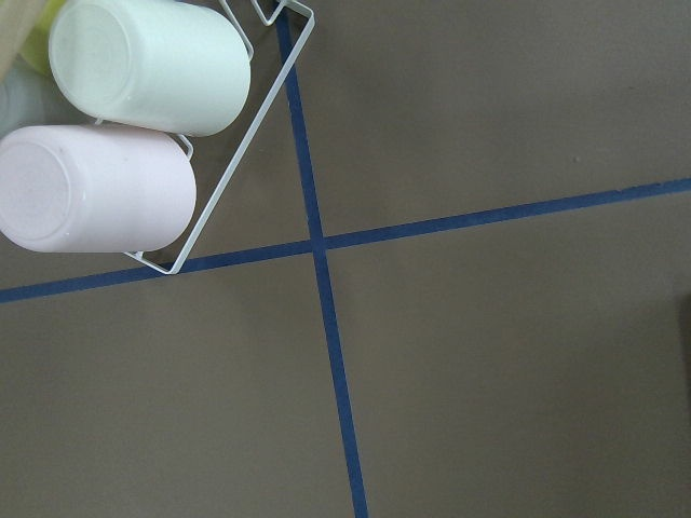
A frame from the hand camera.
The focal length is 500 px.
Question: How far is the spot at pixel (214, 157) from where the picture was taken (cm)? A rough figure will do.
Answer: 38 cm

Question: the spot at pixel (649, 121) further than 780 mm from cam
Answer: No

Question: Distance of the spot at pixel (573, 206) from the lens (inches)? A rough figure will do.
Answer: 15 in

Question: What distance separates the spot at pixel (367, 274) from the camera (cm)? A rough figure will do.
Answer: 38 cm

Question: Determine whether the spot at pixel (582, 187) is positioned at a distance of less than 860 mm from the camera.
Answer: Yes

